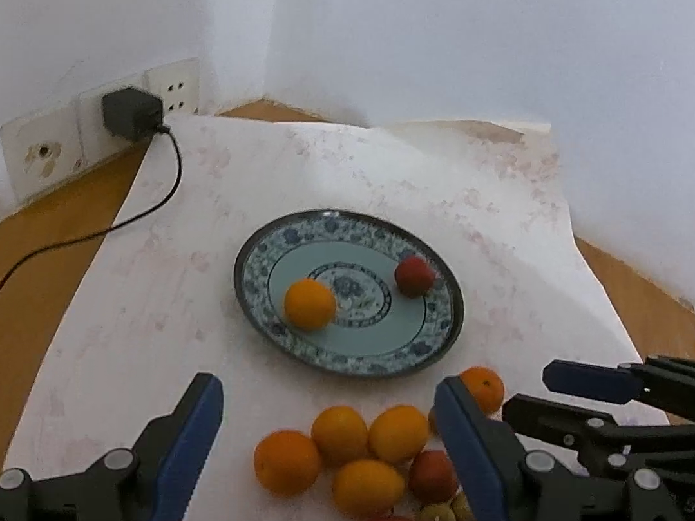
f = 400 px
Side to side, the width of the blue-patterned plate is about 6.9 in.
